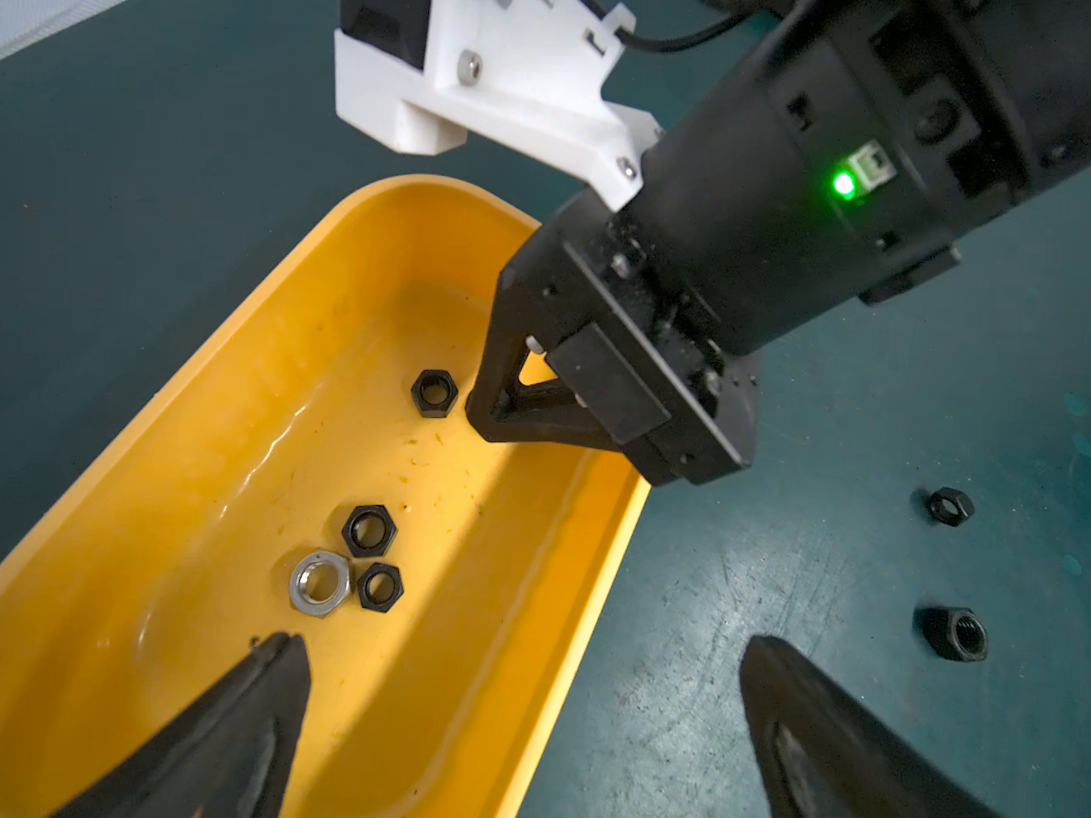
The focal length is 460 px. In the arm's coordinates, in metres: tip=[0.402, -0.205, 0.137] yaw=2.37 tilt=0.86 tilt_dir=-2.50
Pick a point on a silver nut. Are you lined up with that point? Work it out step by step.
Silver nut: at (314, 607)
Spot straight below the gripper: (477, 626)
Gap right in the image ≈ -0.068 m
Gap up in the image ≈ 0.008 m
Image right, in the arm's axes = (cos(yaw), sin(yaw)) = (cos(2.37), sin(2.37)) = (-0.717, 0.697)
Image up, in the arm's axes = (-sin(yaw), cos(yaw)) = (-0.697, -0.717)
Move = gap right × image right + gap up × image up = -0.068 × (-0.717, 0.697) + 0.008 × (-0.697, -0.717) = (0.043, -0.053) m
Goal = tip + move = (0.402, -0.205) + (0.043, -0.053) = (0.445, -0.258) m
Distance to move = √(0.043² + (-0.053)²) = 0.068 m
Lined up (within 0.02 m)? 0.068 ≥ 0.02, so no
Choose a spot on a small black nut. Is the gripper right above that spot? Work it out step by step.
Small black nut: at (433, 386)
Spot straight below the gripper: (477, 626)
Gap right in the image ≈ -0.026 m
Gap up in the image ≈ 0.106 m
Image right, in the arm's axes = (cos(yaw), sin(yaw)) = (cos(2.37), sin(2.37)) = (-0.717, 0.697)
Image up, in the arm's axes = (-sin(yaw), cos(yaw)) = (-0.697, -0.717)
Move = gap right × image right + gap up × image up = -0.026 × (-0.717, 0.697) + 0.106 × (-0.697, -0.717) = (-0.055, -0.094) m
Goal = tip + move = (0.402, -0.205) + (-0.055, -0.094) = (0.347, -0.299) m
Distance to move = √((-0.055)² + (-0.094)²) = 0.109 m
Lined up (within 0.02 m)? 0.109 ≥ 0.02, so no
